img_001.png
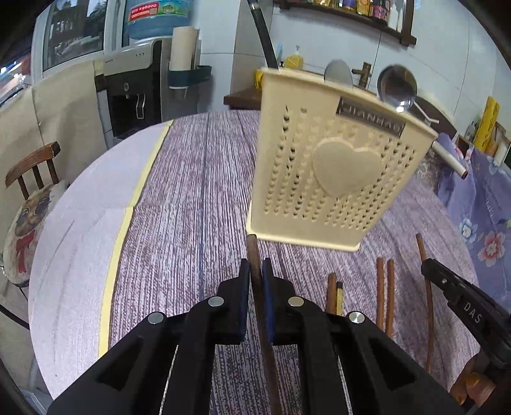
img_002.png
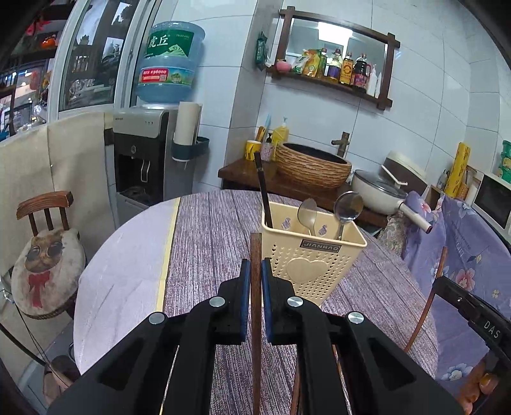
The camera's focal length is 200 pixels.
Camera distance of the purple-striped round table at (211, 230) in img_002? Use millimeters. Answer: about 445 millimetres
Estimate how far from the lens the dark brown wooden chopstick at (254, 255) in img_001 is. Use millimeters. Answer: about 129 millimetres
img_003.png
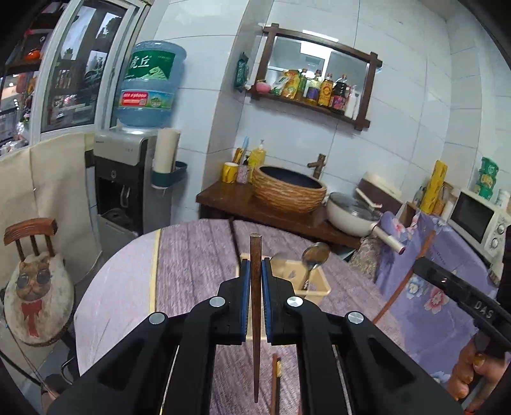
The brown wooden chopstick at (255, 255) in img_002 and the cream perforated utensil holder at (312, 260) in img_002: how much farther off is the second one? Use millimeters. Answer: about 112 millimetres
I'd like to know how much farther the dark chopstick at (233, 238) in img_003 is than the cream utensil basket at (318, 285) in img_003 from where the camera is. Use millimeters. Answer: about 316 millimetres
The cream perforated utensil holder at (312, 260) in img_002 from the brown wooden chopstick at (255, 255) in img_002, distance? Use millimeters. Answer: about 136 millimetres
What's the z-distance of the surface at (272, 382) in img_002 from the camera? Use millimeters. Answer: about 183 millimetres
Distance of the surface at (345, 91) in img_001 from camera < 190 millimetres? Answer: yes
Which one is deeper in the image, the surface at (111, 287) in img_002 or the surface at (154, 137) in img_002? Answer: the surface at (154, 137) in img_002
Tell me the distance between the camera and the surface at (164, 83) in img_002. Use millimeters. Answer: about 575 millimetres
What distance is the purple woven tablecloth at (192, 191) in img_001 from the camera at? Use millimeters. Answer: about 235 millimetres
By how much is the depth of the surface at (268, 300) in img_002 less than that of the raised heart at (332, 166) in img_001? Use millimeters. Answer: 47 millimetres
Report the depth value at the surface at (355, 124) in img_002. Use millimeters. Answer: about 976 millimetres
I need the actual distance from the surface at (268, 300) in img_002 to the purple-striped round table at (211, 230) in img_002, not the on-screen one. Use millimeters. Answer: about 379 millimetres
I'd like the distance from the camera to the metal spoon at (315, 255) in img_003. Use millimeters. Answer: about 295 millimetres
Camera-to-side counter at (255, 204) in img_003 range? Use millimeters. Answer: about 906 millimetres
